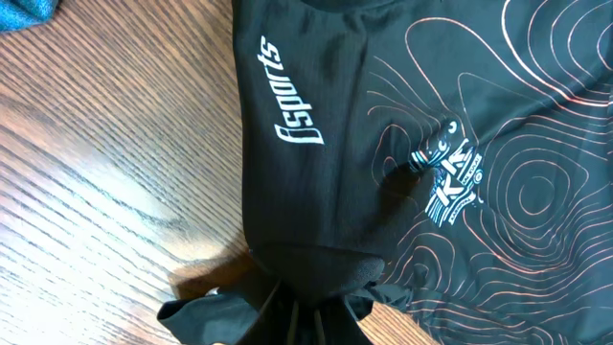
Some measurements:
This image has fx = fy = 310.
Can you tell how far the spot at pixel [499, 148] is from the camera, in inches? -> 8.3 in
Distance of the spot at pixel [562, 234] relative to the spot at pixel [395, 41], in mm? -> 211 mm
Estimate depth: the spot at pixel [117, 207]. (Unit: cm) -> 17.0 cm
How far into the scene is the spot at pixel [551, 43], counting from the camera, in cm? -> 19.7 cm
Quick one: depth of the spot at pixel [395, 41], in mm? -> 176 mm
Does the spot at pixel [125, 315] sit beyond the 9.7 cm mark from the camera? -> yes
